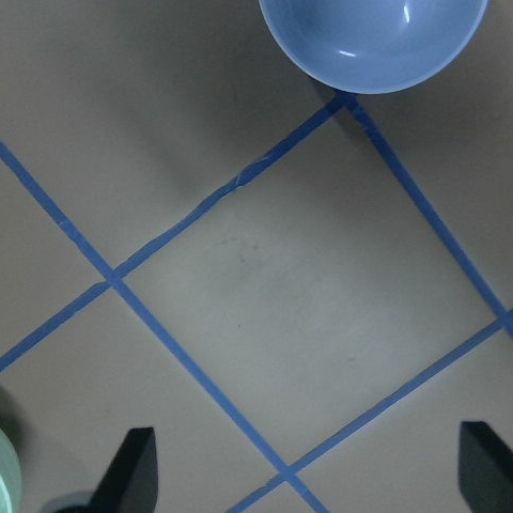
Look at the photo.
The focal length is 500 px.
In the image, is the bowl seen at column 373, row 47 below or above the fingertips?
above
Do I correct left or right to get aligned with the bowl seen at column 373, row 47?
right
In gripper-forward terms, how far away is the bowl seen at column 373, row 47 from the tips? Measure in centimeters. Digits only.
23.4
